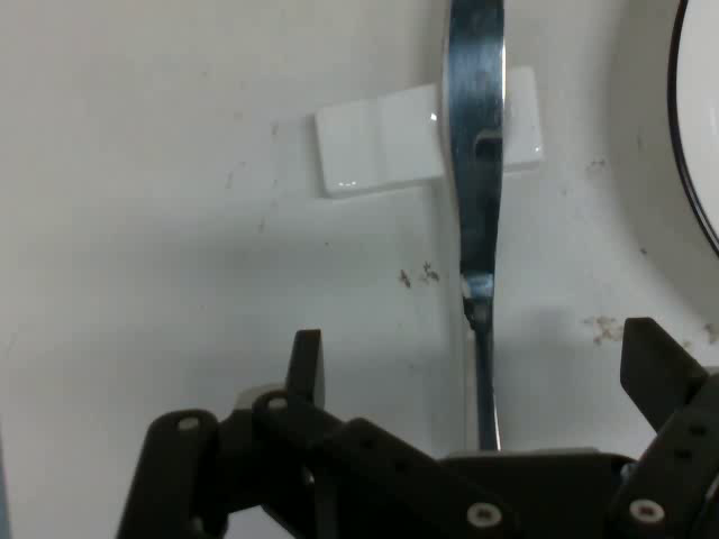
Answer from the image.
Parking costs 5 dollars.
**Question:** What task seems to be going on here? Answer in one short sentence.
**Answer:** The gripper seems to be picking up or setting down a knife on a white rest.

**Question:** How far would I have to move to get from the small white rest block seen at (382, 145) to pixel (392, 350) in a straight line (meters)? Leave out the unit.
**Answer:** 0.070

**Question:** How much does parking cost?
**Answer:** 5 dollars

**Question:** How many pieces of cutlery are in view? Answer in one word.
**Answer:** One

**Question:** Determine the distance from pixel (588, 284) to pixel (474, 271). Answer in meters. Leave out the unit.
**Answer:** 0.037

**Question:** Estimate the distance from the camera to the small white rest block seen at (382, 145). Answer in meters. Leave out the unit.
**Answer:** 0.219

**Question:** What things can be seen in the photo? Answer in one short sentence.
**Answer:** There is a metal knife, a white rest, part of a white dish with a dark rim, and a black gripper on a white surface.

